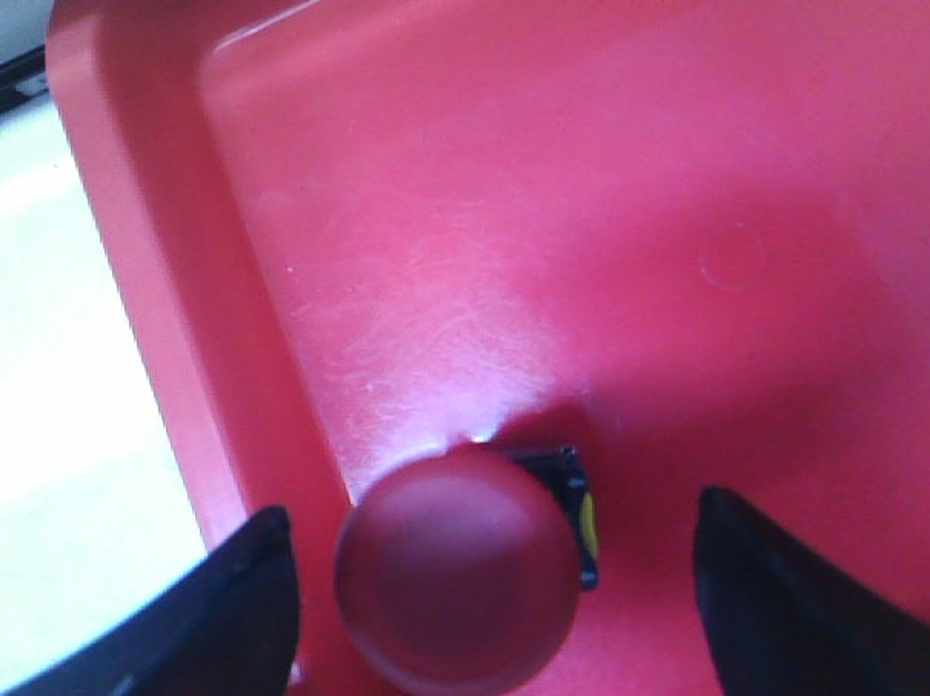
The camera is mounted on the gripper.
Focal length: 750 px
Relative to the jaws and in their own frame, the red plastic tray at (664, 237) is 4 cm to the right, 4 cm up and 7 cm forward.
